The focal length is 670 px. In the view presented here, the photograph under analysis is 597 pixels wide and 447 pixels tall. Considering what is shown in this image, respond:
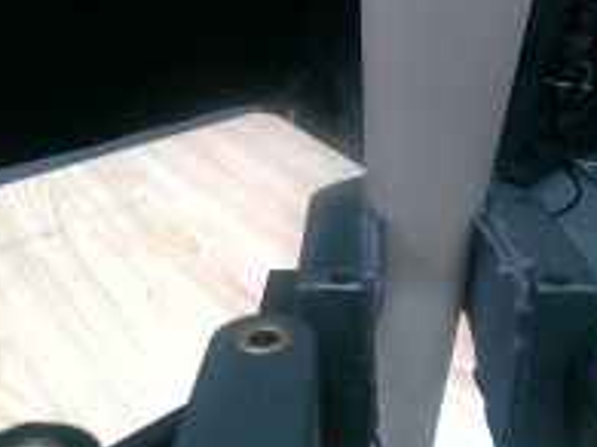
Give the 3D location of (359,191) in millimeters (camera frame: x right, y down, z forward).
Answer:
(9, -5, 97)

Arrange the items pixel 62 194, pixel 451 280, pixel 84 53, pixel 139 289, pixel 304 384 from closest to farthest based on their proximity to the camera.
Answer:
1. pixel 304 384
2. pixel 451 280
3. pixel 139 289
4. pixel 62 194
5. pixel 84 53

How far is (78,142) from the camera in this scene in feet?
5.313

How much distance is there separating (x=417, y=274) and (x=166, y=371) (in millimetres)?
341

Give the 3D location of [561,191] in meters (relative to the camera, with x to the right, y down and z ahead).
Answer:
(0.720, -0.088, 1.762)

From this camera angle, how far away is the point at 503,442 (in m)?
0.081

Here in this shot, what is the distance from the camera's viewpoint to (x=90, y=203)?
54.7cm

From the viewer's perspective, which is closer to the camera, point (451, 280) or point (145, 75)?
point (451, 280)

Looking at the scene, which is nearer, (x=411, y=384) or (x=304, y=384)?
(x=304, y=384)

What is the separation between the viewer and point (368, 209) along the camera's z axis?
92 millimetres

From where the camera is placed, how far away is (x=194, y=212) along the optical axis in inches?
21.57

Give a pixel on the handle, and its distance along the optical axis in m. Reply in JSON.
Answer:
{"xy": [436, 148], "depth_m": 0.080}

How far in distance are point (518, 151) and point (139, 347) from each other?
1.412 meters

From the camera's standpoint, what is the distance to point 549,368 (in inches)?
2.93

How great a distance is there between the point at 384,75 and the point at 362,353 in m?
0.033

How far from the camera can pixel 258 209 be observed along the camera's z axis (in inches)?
22.08

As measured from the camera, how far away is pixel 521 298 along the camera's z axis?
0.073m

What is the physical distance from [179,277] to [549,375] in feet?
1.390
